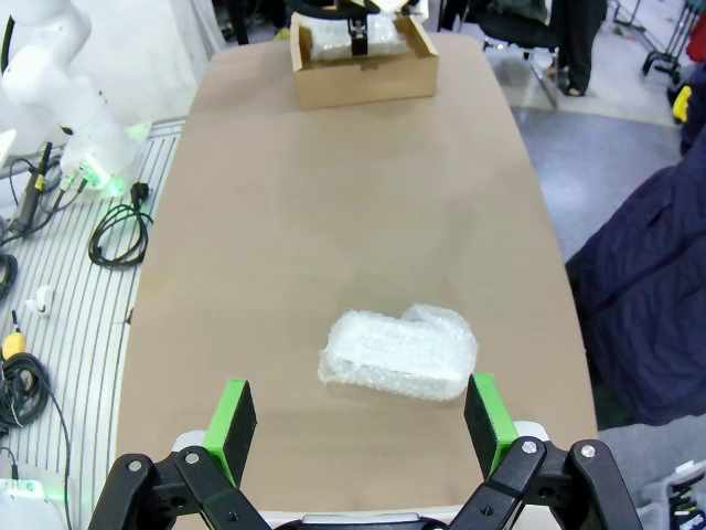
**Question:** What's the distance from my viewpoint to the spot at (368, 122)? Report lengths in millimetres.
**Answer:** 643

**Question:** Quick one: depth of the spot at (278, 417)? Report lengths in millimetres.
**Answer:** 430

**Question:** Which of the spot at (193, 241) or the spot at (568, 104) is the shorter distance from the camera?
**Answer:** spot at (193, 241)

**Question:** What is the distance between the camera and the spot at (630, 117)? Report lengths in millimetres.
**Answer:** 1956

